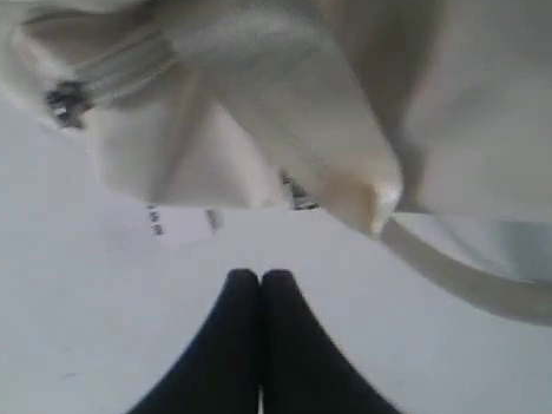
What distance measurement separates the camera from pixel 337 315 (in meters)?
0.301

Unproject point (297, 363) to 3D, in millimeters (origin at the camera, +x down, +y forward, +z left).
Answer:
(22, 84, -3)

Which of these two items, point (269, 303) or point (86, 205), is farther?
point (86, 205)

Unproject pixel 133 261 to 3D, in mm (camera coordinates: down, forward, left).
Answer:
(32, 341, 83)

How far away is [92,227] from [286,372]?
0.288m

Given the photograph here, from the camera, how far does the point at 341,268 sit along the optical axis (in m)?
0.297

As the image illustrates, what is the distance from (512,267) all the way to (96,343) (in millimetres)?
239

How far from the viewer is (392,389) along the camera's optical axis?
29.5cm

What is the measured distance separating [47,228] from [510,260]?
264 millimetres

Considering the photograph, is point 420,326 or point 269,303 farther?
point 420,326

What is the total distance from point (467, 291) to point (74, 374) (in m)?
0.239

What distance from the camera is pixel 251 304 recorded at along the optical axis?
0.101m

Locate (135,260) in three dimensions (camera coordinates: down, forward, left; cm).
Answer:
(3.1, 34.1, 8.2)

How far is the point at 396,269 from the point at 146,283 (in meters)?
0.144

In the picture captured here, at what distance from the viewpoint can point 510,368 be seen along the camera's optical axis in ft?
0.900

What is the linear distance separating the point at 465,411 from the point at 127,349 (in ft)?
0.613

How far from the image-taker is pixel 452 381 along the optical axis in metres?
0.284

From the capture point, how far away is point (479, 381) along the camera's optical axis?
0.919 feet

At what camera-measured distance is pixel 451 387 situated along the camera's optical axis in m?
0.285

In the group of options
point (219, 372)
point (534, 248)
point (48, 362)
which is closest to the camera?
point (219, 372)

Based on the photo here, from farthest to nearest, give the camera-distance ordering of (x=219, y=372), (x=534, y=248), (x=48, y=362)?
(x=48, y=362)
(x=534, y=248)
(x=219, y=372)

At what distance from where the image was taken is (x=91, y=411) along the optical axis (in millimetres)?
364
